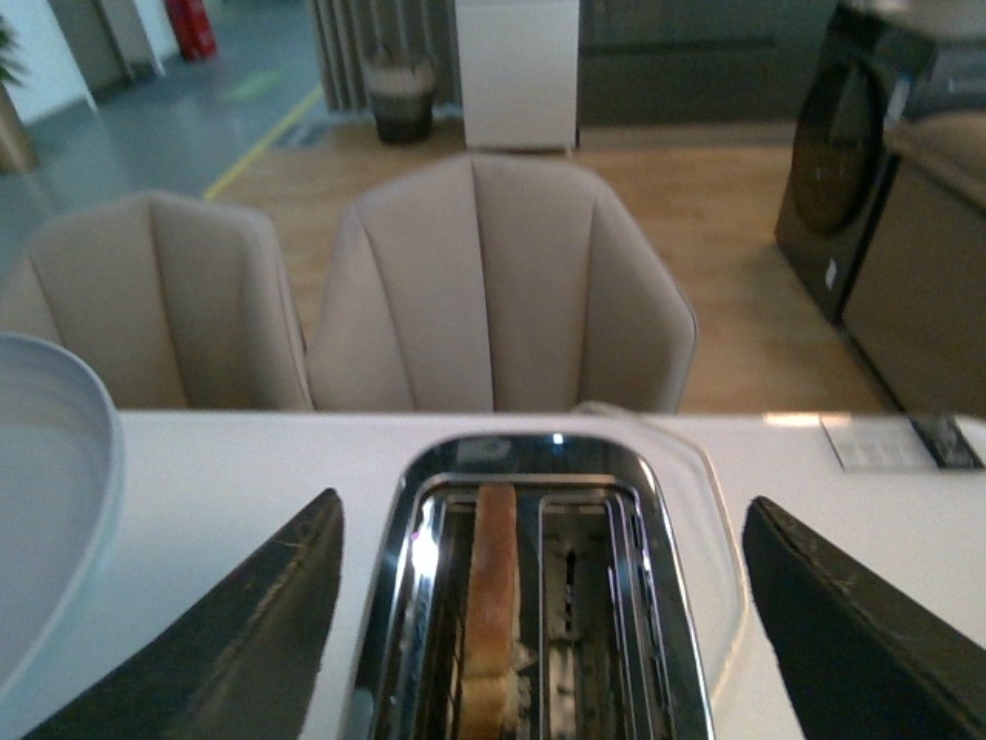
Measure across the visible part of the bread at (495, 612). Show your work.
True size ~ 2.1 cm
Edges: (467, 610), (516, 615)
Apparent size = sqrt((516 - 467)**2 + (615 - 610)**2) = 49 px
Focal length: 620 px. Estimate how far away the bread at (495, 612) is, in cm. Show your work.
Depth = focal length * true size / apparent size = 620 * 2.1 / 49 = 26.6 cm
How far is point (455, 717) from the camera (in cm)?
27.3
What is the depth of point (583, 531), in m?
0.352
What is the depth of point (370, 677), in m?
0.271
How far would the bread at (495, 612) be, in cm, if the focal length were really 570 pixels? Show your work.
Depth = focal length * true size / apparent size = 570 * 2.1 / 49 = 24.4 cm
